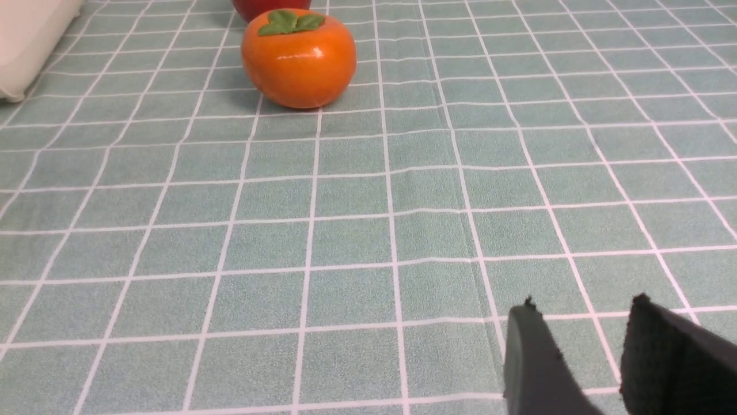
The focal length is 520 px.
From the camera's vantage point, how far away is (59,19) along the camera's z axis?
1.557 ft

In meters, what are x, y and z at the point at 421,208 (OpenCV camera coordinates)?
(0.027, -0.005, 0.332)

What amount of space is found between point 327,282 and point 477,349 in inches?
3.51

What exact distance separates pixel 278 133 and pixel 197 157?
6.1cm

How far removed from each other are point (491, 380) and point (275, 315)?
115 millimetres

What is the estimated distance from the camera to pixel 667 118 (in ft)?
1.282

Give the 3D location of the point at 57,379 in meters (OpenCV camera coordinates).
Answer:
(-0.156, 0.079, 0.255)

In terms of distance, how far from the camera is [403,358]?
0.837ft

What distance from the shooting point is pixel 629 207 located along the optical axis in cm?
32.5

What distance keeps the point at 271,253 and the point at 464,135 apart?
0.170 meters

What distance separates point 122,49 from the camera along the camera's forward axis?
1.669 ft

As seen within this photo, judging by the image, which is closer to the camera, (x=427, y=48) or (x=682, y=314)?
(x=682, y=314)

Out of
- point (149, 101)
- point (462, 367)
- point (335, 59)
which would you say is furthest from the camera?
point (149, 101)

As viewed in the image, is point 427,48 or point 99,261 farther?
point 427,48

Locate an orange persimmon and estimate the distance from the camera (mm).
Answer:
(297, 57), 368 mm

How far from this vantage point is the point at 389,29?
52.3cm

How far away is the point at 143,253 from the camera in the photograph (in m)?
0.313

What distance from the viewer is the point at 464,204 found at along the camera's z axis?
33.3cm
